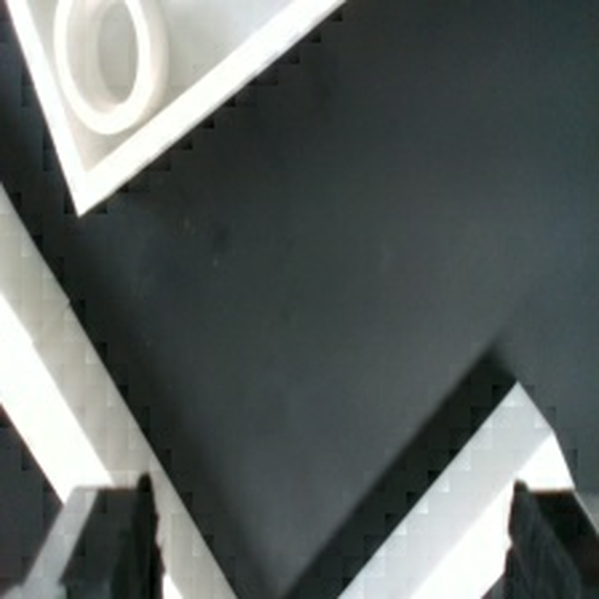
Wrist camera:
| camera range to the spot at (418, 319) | 7.8 inches |
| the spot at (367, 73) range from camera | 7.1 inches |
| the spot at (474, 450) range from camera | 8.0 inches |
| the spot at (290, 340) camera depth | 7.8 inches |
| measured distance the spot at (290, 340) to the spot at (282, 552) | 2.5 inches |
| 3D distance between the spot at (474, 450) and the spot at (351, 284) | 3.0 inches |
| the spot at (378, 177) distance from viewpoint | 7.4 inches |
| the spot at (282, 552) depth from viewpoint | 8.5 inches |
